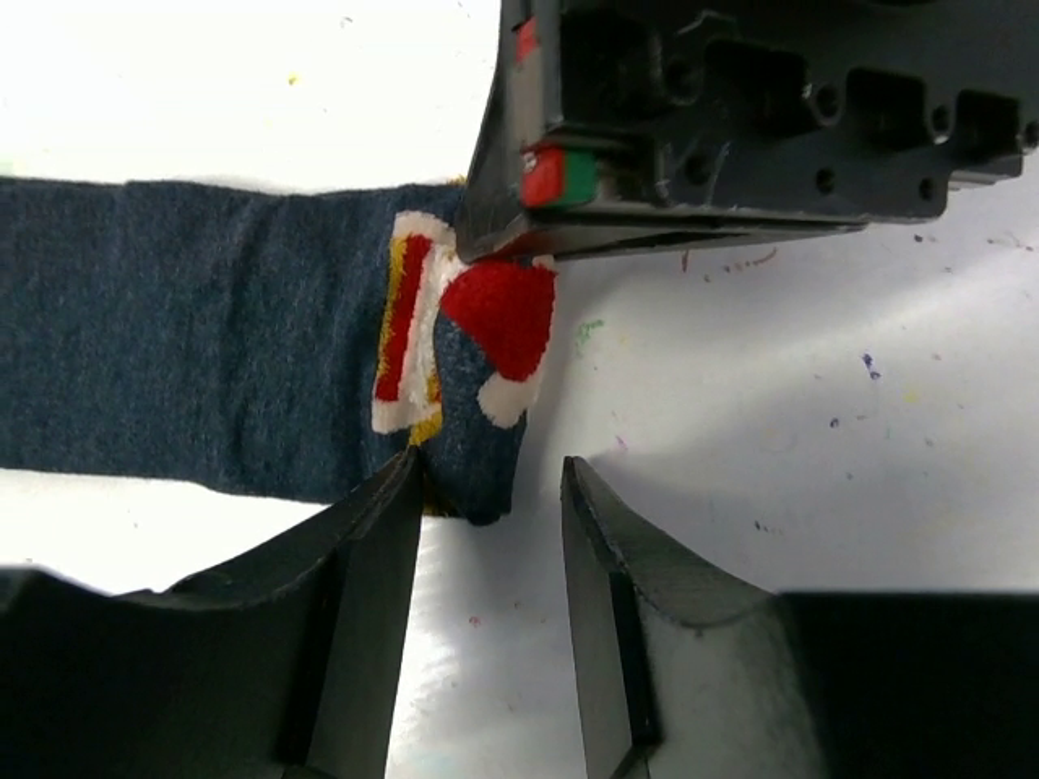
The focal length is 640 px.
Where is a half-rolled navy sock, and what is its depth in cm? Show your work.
Position in the image: (221, 340)
Edges: (273, 496), (277, 197)
Size in pixels = sqrt((277 - 273)^2 + (496 - 197)^2) = 299 px
True size ≈ 7.7 cm
Distance from the camera = focal length * true size / size in pixels = 640 * 7.7 / 299 = 16.5 cm
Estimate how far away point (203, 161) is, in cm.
17.8
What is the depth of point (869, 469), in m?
0.15
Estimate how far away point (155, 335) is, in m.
0.16
